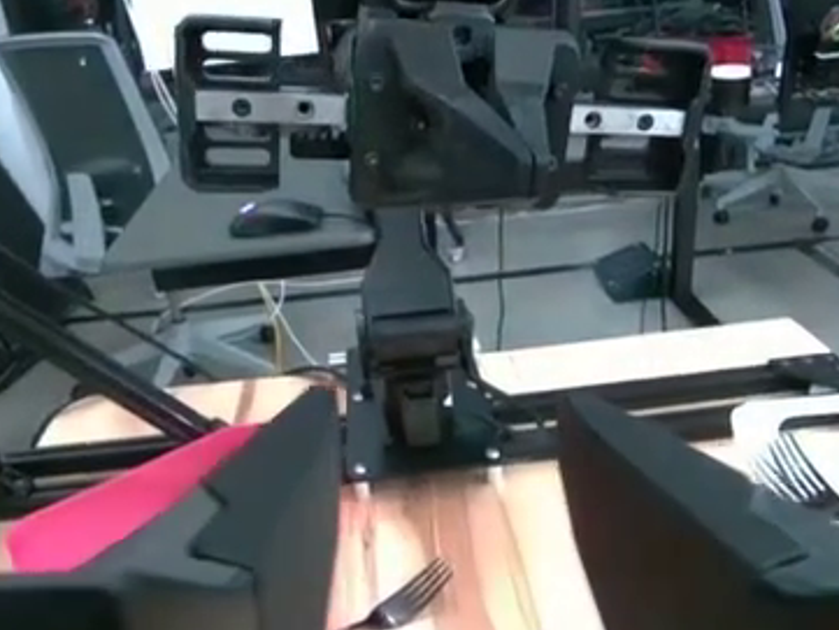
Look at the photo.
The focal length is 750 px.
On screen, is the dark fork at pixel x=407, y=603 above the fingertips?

nope

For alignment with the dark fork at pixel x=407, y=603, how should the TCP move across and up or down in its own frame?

left: 0.5 cm / down: 31.5 cm

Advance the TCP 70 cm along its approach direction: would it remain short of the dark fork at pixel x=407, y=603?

nope

